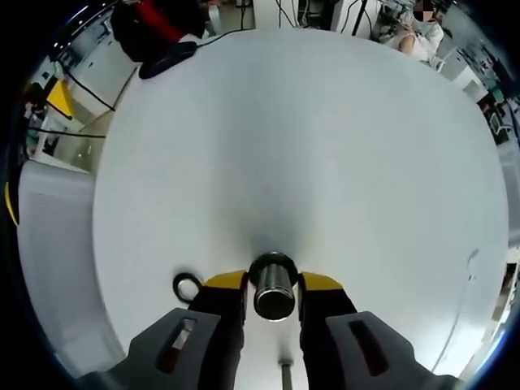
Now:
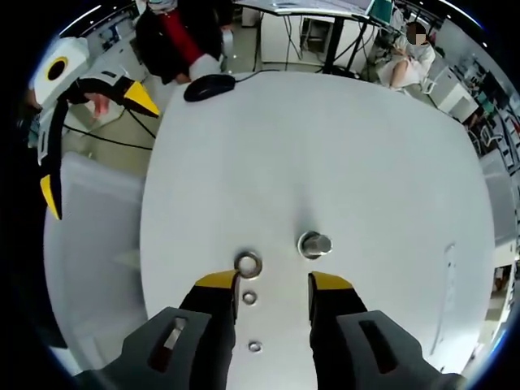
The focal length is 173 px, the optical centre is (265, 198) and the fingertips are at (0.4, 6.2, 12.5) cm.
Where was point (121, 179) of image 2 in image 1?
[74, 181]
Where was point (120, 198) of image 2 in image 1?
[74, 200]
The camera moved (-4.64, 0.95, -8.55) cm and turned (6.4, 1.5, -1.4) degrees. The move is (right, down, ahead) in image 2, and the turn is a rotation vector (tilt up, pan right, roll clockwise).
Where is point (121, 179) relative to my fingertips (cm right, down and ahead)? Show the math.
Match in image 1: (74, 181)
Lens distortion: too large to triangulate
Depth by eye ≈ 20.6 cm
Right of the camera ≈ -23.5 cm
Down from the camera ≈ -3.1 cm
From the fingertips = (right, down, depth) - fingertips = (-23.5, -3.1, 20.6) - (0.4, 6.2, 12.5) = (-23.9, -9.3, 8.1) cm
Between the fingers? no
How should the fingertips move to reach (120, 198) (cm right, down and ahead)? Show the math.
Match in image 1: (74, 200)
Lens distortion: too large to triangulate
Depth by eye ≈ 20.8 cm
Right of the camera ≈ -23.8 cm
Down from the camera ≈ 0.0 cm
From the fingertips = (right, down, depth) - fingertips = (-23.8, 0.0, 20.8) - (0.4, 6.2, 12.5) = (-24.2, -6.2, 8.3) cm
Between the fingers? no
